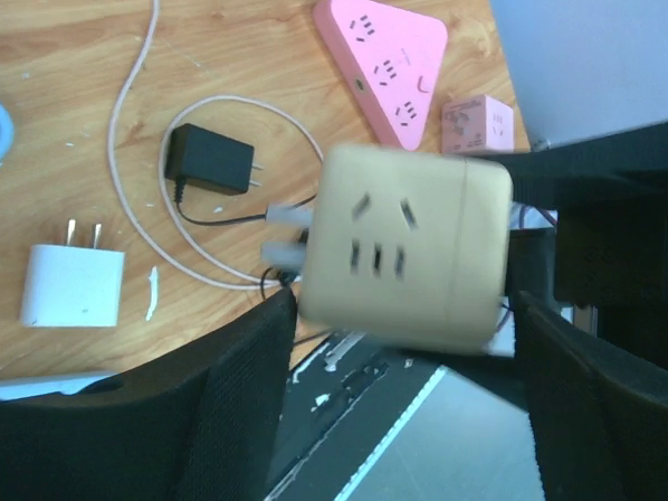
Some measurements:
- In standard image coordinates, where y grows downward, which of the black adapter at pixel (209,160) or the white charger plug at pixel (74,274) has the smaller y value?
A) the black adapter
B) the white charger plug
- A
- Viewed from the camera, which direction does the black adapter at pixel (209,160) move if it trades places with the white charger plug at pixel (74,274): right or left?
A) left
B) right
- A
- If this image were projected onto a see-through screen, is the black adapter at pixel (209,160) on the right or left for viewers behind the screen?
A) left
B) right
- B
